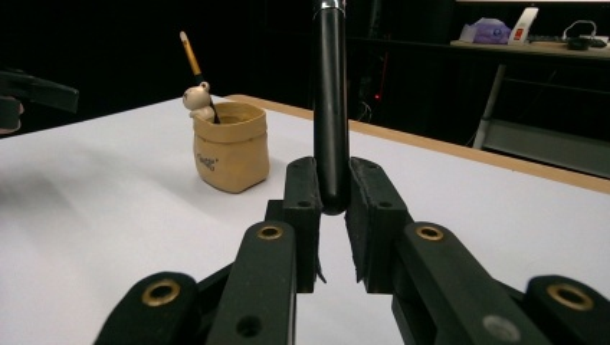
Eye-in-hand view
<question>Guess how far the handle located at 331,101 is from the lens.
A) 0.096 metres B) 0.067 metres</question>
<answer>A) 0.096 metres</answer>
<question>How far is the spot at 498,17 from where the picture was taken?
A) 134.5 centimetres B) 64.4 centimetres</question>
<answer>A) 134.5 centimetres</answer>
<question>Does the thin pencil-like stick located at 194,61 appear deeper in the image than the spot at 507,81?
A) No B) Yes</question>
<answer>A) No</answer>
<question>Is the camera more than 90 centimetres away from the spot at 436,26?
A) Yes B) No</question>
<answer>A) Yes</answer>
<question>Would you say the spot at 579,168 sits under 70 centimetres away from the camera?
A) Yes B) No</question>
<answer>B) No</answer>
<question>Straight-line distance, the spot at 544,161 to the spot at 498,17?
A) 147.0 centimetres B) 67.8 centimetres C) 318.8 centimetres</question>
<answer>B) 67.8 centimetres</answer>
